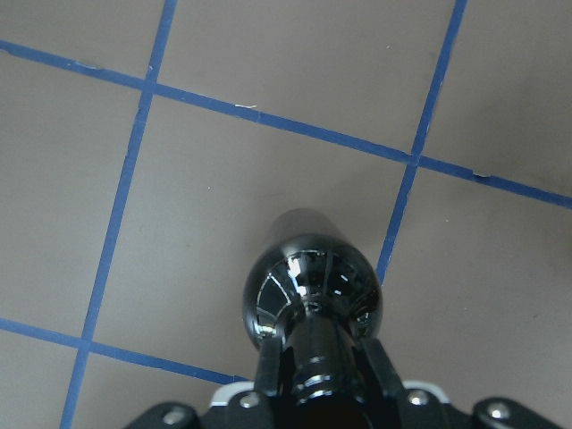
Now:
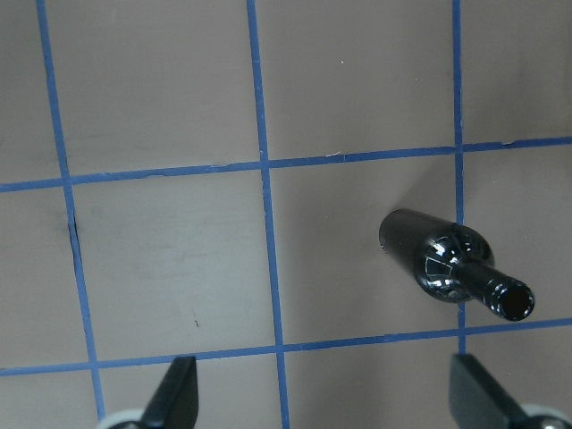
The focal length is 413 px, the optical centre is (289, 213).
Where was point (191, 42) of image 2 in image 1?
out of view
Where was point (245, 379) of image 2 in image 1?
[23, 370]
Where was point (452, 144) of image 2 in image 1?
[407, 150]
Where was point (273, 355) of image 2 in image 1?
[74, 351]
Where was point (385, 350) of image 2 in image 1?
hidden
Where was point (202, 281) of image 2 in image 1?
[10, 214]
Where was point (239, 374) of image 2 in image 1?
[19, 360]
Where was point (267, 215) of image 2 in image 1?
[129, 156]
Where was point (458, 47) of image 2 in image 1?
[454, 26]
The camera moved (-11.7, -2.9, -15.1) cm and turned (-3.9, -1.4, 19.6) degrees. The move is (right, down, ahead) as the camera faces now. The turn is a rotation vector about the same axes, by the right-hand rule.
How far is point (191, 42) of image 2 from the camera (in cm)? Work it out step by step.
Same point in image 1: out of view, so can't triangulate
Depth by eye ≈ 48.4 cm
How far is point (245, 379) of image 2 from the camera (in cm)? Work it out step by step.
Same point in image 1: (23, 370)
Lens distortion: small
Corrected for the turn = (23, 370) rotated by (3.9, 1.4, -19.6) degrees = (104, 411)
Disparity in x = 104 - 245 = -141 px
Pixels from centre = 104 - 289 = -185 px
Depth = (focal length * move right - pixels from centre * move ahead) / disparity = (413 * (-11.7) - (-185) * (-15.1)) / (-141) = (-4832.1 - 2793.5) / (-141) = -7625.6 / (-141) = 54.1 cm
